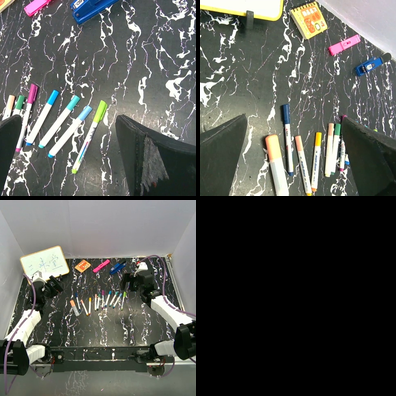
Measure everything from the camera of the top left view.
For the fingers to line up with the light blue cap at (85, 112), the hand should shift 2.5 cm to the right.
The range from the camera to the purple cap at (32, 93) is 33.4 cm.
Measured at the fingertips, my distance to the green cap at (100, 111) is 15.3 cm.
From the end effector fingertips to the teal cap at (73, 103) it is 16.1 cm.
